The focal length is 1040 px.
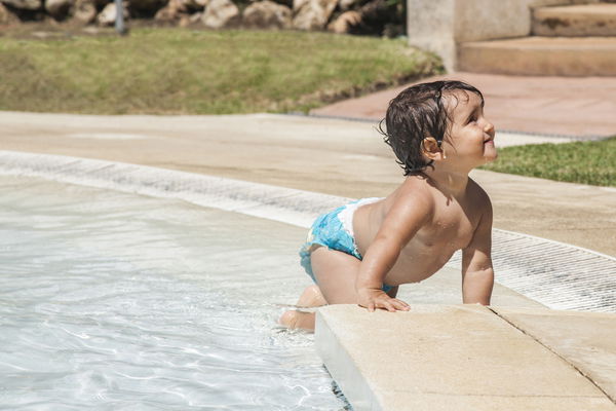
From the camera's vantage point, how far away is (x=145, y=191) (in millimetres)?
6359

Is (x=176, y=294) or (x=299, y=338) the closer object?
(x=299, y=338)

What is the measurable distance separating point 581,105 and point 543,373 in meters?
9.75

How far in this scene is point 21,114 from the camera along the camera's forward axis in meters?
12.2

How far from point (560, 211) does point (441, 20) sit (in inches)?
376

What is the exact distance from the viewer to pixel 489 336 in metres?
2.59

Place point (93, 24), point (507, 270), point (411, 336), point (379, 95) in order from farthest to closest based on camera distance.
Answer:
point (93, 24) > point (379, 95) > point (507, 270) > point (411, 336)

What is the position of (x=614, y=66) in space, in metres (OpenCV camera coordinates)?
(3.81, -1.73, 12.89)

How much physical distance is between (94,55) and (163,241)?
10273 millimetres

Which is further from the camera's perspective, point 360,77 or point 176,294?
point 360,77

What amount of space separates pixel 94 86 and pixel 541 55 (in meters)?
5.90

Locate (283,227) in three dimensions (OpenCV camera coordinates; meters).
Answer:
(-0.12, 0.11, 5.26)

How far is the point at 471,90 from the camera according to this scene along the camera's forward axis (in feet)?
10.0

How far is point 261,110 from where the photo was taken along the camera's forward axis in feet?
42.4

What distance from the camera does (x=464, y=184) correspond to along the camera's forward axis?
10.4ft

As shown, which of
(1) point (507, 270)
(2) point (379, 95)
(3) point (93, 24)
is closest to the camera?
(1) point (507, 270)

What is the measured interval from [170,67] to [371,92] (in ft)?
9.47

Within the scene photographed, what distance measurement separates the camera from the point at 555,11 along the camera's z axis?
1466 centimetres

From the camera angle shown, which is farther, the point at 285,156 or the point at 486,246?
the point at 285,156

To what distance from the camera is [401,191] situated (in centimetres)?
314

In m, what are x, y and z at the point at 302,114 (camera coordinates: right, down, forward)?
(-0.07, -1.10, 12.55)

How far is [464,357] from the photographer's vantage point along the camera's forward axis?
240 cm

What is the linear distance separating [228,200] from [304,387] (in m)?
2.99
